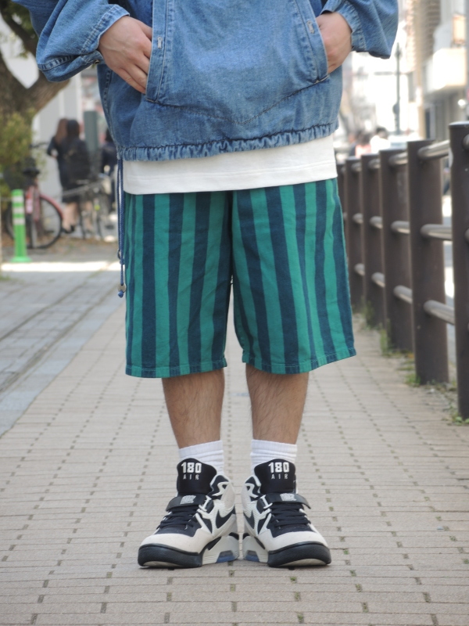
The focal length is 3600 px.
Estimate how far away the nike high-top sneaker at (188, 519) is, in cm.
640.0
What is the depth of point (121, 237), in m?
6.213
